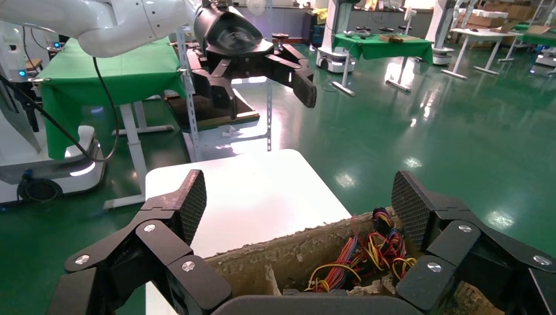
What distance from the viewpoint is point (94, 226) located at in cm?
147.9

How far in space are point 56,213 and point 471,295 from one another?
6.153 ft

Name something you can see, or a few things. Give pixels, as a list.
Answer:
- wires (368, 256)

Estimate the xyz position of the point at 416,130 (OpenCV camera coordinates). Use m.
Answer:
(1.248, -0.279, 2.598)

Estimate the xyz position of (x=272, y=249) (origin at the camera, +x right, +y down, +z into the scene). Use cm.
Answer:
(-1.1, 13.2, 42.4)

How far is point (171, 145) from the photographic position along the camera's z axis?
7.200 ft

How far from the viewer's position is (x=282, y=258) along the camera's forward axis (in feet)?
1.434

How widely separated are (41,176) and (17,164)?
4.79 inches

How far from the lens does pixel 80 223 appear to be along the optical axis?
58.72 inches

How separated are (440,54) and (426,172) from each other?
136.07 inches

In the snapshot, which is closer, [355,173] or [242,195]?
[242,195]

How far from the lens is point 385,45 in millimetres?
3182

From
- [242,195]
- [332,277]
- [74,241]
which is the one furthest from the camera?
[74,241]

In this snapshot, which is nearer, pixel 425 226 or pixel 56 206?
pixel 425 226

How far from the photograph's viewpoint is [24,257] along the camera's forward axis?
4.284 feet

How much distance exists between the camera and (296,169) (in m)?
0.905

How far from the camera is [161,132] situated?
234.9 centimetres

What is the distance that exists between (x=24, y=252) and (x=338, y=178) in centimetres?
172.7
